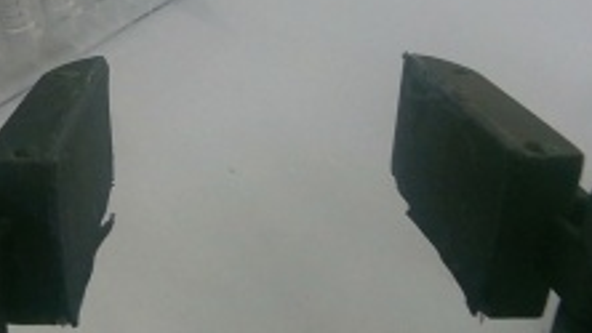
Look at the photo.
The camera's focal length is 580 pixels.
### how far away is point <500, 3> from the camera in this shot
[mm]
348mm

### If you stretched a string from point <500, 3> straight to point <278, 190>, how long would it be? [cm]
19.4cm

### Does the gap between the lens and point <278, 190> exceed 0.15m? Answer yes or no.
Yes

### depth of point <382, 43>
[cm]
31.5cm

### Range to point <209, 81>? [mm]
285mm

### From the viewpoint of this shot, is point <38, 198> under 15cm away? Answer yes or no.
Yes

